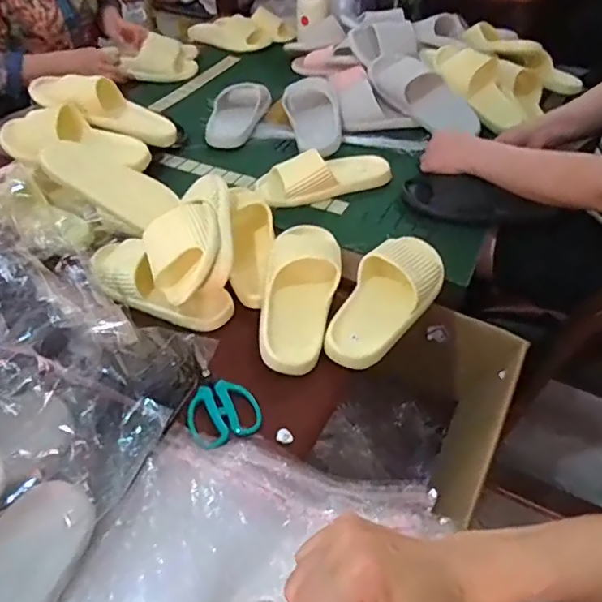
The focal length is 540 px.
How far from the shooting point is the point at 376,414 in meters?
1.03

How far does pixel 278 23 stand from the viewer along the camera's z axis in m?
1.62

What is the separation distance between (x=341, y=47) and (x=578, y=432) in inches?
43.48

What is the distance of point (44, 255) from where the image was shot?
71.5 centimetres

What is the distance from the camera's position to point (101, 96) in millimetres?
984

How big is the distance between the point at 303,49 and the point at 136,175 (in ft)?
2.43

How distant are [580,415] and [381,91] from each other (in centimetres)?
90.9

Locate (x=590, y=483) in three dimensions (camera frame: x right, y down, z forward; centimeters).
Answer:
(66.7, 42.2, 123.5)

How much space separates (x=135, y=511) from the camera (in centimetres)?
53.9

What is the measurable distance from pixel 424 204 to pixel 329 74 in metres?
0.58

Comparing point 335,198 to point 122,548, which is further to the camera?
point 335,198

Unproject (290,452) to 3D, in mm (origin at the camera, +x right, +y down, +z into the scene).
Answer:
(-12, 177, 625)

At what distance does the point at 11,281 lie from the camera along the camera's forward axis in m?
0.59

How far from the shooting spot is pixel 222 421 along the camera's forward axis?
0.65 m

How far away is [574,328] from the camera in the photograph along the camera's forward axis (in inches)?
33.91

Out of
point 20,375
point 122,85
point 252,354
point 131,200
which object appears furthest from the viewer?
point 122,85

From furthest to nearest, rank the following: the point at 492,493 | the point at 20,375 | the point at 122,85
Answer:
the point at 122,85 → the point at 492,493 → the point at 20,375

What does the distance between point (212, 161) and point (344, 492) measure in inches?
31.69

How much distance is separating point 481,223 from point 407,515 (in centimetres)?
55.5

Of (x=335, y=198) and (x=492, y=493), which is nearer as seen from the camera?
(x=335, y=198)

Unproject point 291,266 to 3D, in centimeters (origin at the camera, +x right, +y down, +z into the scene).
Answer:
(-1.3, -4.8, 75.0)

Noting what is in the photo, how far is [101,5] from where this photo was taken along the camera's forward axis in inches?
61.37

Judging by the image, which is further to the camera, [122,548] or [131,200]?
[131,200]
